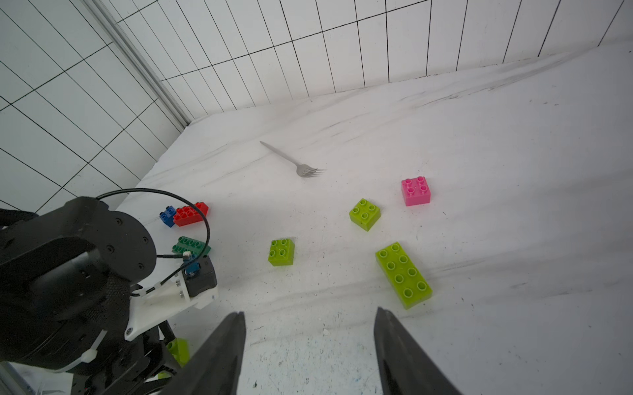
Which is horizontally closer to the image's right edge, the dark green brick at (190,246) or the pink brick at (416,191)?
the pink brick
A hand sweeping in sideways from the left side of the frame would come level with which one first, the long lime brick at (404,275) or the dark green brick at (190,246)?
the dark green brick
